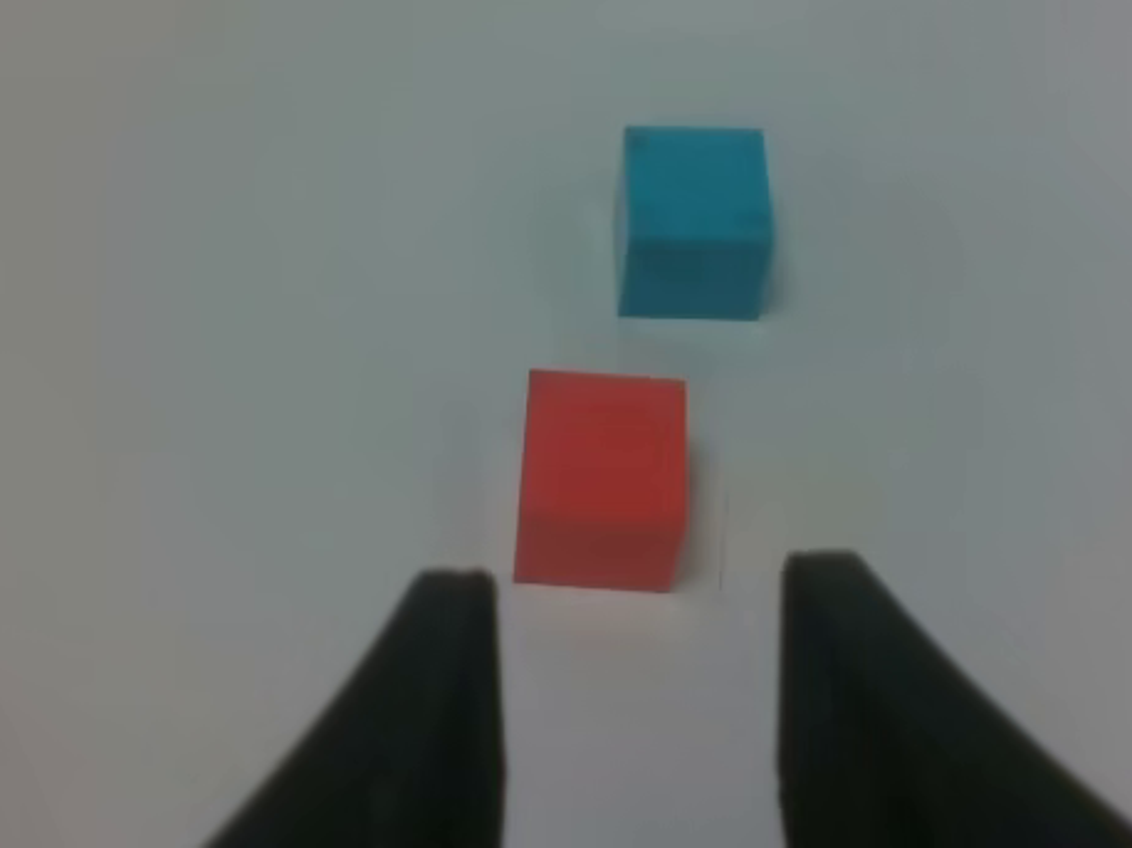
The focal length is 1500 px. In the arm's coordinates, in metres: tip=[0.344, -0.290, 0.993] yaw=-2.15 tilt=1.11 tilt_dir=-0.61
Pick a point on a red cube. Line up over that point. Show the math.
Red cube: pixel (601, 480)
Spot straight below the gripper: below the image
Error right in the image ≈ 0.023 m
Error up in the image ≈ 0.139 m
Image right, in the arm's axes = (cos(yaw), sin(yaw)) = (cos(-2.15), sin(-2.15)) = (-0.547, -0.837)
Image up, in the arm's axes = (-sin(yaw), cos(yaw)) = (0.837, -0.547)
Move = error right · image right + error up · image up = 0.023 · (-0.547, -0.837) + 0.139 · (0.837, -0.547) = (0.104, -0.095) m
Target = tip + move = (0.344, -0.290) + (0.104, -0.095) = (0.448, -0.385) m
Distance to move = √(0.104² + (-0.095)²) = 0.141 m
Lined up before moving (within 0.02 m)? 0.141 ≥ 0.02, so no
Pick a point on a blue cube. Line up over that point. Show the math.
Blue cube: pixel (695, 221)
Spot straight below the gripper: below the image
Error right in the image ≈ 0.051 m
Error up in the image ≈ 0.218 m
Image right, in the arm's axes = (cos(yaw), sin(yaw)) = (cos(-2.15), sin(-2.15)) = (-0.547, -0.837)
Image up, in the arm's axes = (-sin(yaw), cos(yaw)) = (0.837, -0.547)
Move = error right · image right + error up · image up = 0.051 · (-0.547, -0.837) + 0.218 · (0.837, -0.547) = (0.155, -0.162) m
Target = tip + move = (0.344, -0.290) + (0.155, -0.162) = (0.499, -0.452) m
Distance to move = √(0.155² + (-0.162)²) = 0.224 m
Lined up before moving (within 0.02 m)? 0.224 ≥ 0.02, so no
